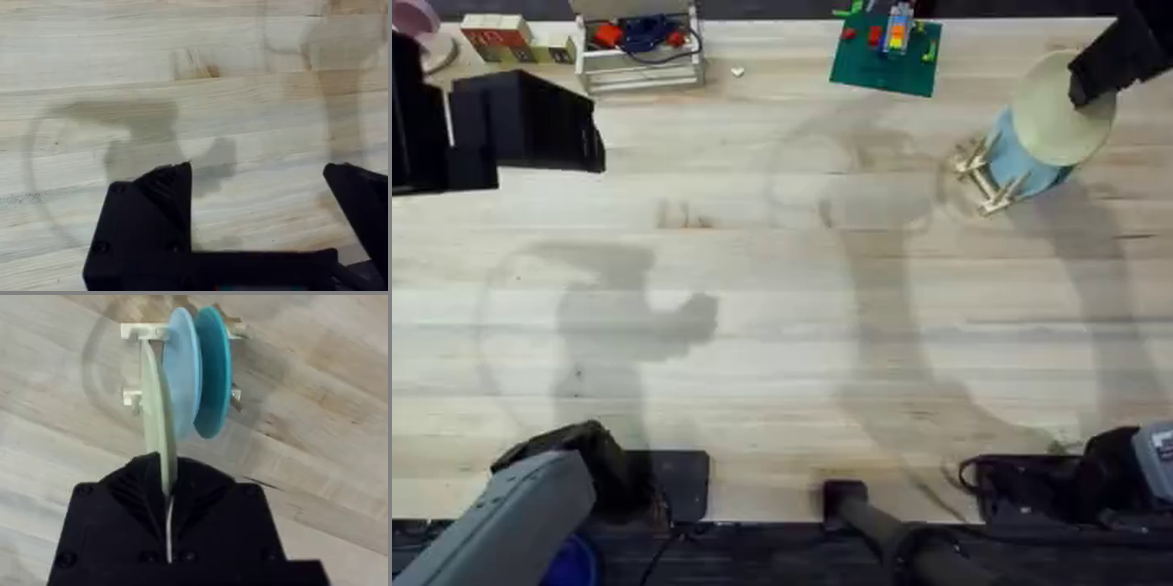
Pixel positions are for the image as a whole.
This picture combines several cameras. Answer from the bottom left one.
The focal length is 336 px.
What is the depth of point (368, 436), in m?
0.408
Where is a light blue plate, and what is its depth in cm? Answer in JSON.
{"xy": [182, 367], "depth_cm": 27.9}
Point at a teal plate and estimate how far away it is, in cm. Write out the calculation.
Position in the image: (214, 372)
Edge pixels: (212, 307), (212, 436)
Apparent size = 436 − 307 = 129 px
Physical size ≈ 10.3 cm
Distance = focal length × physical size ÷ apparent size = 336 × 10.3 ÷ 129 = 26.8 cm
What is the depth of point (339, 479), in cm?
42.8
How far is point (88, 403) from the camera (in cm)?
36.8
